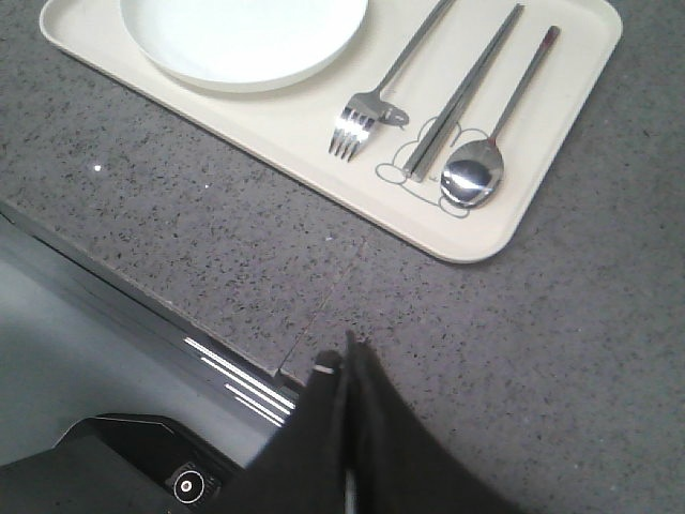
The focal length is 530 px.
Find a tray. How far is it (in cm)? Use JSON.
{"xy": [282, 125], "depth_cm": 36.4}
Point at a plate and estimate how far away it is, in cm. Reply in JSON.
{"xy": [222, 45], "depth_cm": 39.0}
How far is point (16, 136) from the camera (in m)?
0.357
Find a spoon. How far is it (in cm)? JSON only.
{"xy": [474, 170], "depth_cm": 33.9}
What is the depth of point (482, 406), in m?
0.287
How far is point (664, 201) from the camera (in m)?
0.346
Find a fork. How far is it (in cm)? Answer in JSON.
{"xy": [365, 109], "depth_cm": 35.6}
